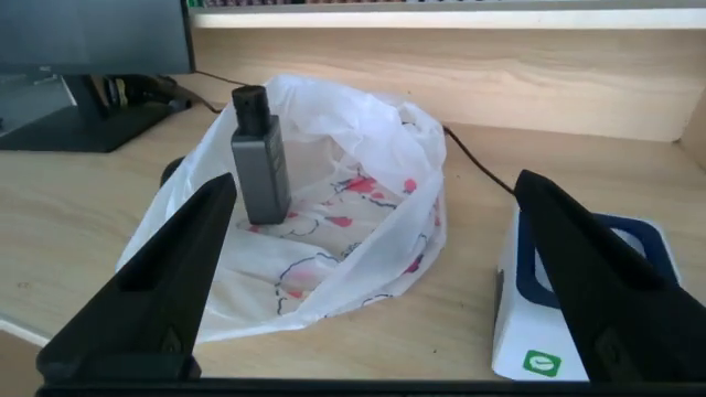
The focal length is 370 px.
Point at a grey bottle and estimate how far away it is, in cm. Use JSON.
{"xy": [259, 160], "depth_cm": 33.9}
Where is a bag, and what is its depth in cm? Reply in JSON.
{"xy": [365, 253], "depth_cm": 29.3}
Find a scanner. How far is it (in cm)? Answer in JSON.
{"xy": [552, 320], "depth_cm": 20.7}
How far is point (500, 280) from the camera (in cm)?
28.9
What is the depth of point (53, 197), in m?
0.46
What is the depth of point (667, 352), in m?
0.06
